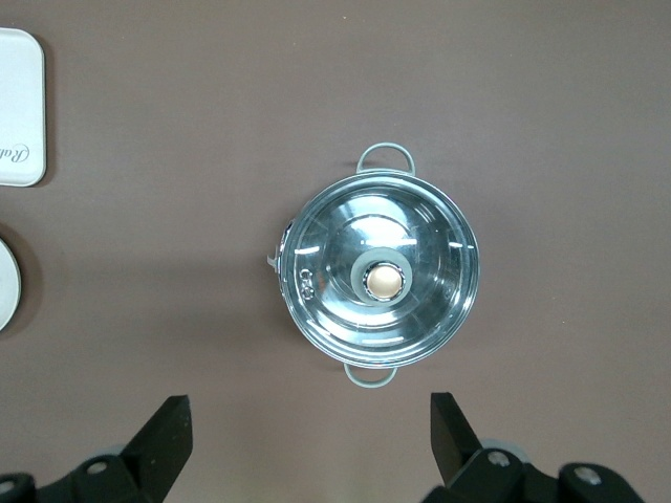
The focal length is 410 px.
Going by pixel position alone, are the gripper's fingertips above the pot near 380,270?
No.
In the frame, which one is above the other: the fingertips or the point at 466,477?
The fingertips.
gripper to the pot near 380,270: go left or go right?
Right.
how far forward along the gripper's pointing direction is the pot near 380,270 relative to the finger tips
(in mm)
278 millimeters.
